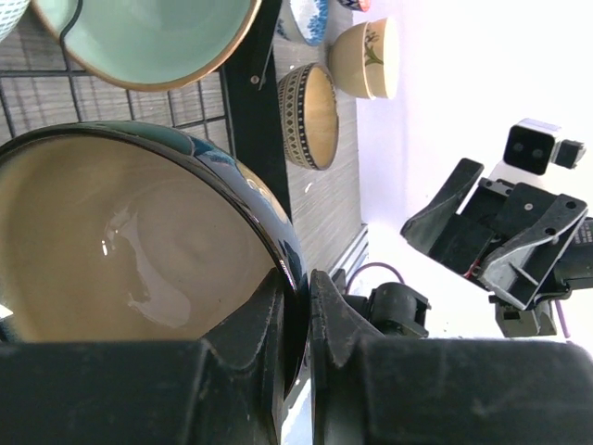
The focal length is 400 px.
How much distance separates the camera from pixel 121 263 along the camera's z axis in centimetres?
17.4

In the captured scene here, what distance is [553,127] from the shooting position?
13.71 inches

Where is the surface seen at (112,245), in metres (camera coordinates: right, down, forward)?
(-0.078, 0.010, 0.170)

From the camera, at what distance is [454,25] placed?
692mm

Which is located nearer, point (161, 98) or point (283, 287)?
point (283, 287)

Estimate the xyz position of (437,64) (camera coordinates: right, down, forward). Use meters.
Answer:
(0.256, -0.286, 0.720)

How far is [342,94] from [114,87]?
51.7 cm

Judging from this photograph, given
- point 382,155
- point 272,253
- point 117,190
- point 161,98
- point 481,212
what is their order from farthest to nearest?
point 382,155, point 481,212, point 161,98, point 117,190, point 272,253

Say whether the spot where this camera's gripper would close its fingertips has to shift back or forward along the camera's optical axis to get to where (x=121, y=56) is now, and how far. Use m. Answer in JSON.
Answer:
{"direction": "forward", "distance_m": 0.048}

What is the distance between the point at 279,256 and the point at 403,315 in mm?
474

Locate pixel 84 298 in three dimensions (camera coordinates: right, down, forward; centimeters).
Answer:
(-9.1, 3.3, 17.2)

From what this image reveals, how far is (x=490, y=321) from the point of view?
84.5 cm

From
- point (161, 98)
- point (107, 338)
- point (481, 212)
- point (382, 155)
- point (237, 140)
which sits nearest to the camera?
point (107, 338)

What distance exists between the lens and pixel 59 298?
0.167m

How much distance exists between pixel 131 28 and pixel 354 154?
2.023 feet

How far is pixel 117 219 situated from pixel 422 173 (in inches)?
27.99

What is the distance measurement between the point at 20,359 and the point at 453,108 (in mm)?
798

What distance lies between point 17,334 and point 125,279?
44 mm

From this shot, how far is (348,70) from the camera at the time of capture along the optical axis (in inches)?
23.44

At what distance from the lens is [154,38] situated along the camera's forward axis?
0.201 meters

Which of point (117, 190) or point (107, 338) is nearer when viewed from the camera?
point (117, 190)

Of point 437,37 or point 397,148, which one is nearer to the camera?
point 437,37

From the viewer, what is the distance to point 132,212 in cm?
16.6

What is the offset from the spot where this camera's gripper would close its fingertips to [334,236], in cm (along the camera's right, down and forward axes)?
(6.4, 0.5, 52.6)

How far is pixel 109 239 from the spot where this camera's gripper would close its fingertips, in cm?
8.2

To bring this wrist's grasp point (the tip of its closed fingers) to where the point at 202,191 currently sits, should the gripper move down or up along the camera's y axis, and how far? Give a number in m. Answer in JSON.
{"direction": "up", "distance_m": 0.031}

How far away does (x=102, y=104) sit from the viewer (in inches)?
8.95
